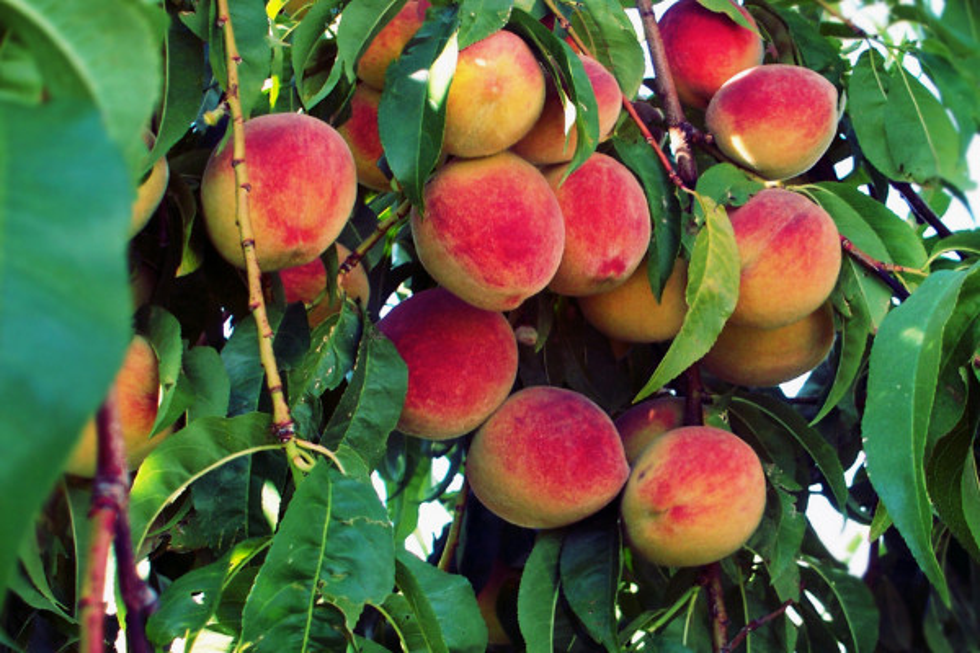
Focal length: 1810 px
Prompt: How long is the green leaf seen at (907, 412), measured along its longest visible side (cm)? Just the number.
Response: 12.5

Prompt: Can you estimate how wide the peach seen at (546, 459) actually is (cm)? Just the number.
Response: 6.8

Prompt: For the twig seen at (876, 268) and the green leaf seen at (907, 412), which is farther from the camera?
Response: twig

